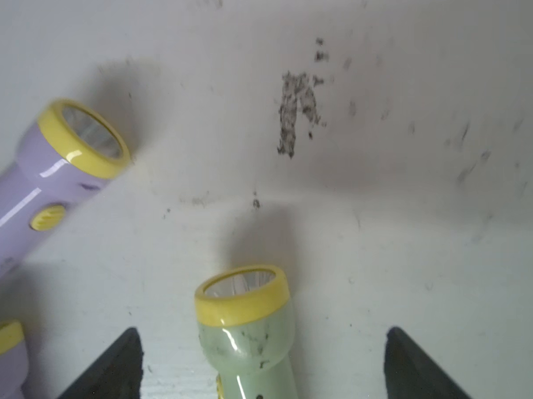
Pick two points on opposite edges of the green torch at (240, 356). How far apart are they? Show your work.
Real span ≈ 3.7 cm
Edges: (208, 360), (289, 352)
Span in the image = √((289 - 208)² + (360 - 352)²) = 81 px
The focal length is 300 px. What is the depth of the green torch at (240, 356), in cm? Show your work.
Depth = focal length · real span / span in the image = 300 · 3.7 / 81 = 13.7 cm
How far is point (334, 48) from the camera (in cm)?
17.2
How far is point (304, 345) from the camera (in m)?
0.17
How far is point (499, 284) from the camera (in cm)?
15.5
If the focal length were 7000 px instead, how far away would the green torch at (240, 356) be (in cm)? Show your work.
Depth = focal length · real span / span in the image = 7000 · 3.7 / 81 = 319.8 cm
